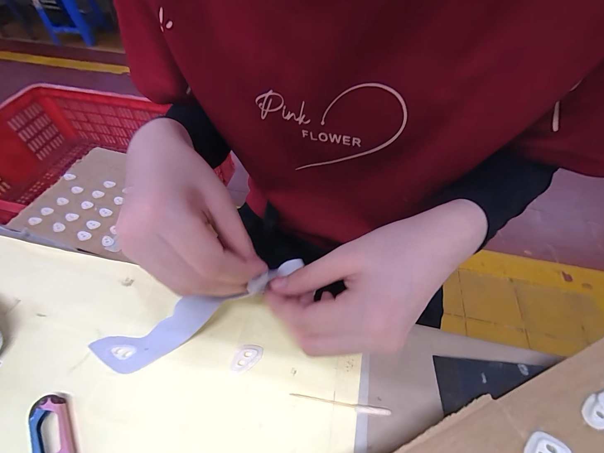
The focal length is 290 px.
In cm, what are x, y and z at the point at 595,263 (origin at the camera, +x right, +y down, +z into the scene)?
(114.4, 14.3, 112.4)

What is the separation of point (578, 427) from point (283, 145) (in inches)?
11.91

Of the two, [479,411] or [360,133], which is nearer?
[479,411]

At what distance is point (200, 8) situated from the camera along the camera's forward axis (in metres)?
0.22

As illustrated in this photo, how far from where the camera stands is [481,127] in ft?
0.70

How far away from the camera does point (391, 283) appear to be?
16.4 centimetres

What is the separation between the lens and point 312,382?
20.6cm

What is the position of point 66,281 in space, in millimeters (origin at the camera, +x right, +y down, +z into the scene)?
(-200, 47, 245)

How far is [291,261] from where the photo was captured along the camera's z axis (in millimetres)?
220

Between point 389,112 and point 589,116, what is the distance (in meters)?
0.15

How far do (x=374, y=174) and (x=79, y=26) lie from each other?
2.73 meters

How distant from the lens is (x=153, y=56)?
292 millimetres

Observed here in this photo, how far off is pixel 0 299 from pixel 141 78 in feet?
0.83

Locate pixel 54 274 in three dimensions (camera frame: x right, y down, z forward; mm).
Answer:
(-214, 42, 249)

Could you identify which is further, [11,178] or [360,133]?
[11,178]

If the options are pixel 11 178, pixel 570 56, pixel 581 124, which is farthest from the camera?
pixel 11 178

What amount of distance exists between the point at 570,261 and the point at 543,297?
0.832 feet

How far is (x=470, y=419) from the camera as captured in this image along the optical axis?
172mm

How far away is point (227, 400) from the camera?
0.20 meters

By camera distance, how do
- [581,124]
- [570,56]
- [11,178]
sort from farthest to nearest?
[11,178] → [581,124] → [570,56]

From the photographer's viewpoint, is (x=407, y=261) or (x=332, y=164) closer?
(x=407, y=261)

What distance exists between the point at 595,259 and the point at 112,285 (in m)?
1.59

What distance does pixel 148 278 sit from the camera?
24.5cm
